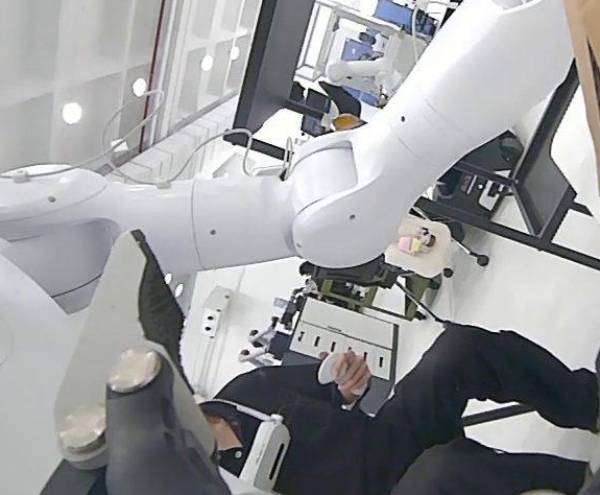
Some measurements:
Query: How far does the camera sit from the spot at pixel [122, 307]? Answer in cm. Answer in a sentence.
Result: Relative to the camera, the spot at pixel [122, 307] sits at a depth of 10.8 cm.
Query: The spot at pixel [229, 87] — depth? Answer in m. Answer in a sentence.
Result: The distance between the lens and the spot at pixel [229, 87] is 5.844 m.
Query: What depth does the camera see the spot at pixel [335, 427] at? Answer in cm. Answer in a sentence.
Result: From the viewpoint of this photo, the spot at pixel [335, 427] is 100.7 cm away.
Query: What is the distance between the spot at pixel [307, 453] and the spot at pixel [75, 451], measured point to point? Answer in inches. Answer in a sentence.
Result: Taking depth into account, the spot at pixel [307, 453] and the spot at pixel [75, 451] are 38.0 in apart.
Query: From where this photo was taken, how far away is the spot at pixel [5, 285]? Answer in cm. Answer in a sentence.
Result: Measured from the camera, the spot at pixel [5, 285] is 36.0 cm away.
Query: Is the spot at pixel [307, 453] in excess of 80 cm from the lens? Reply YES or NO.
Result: YES
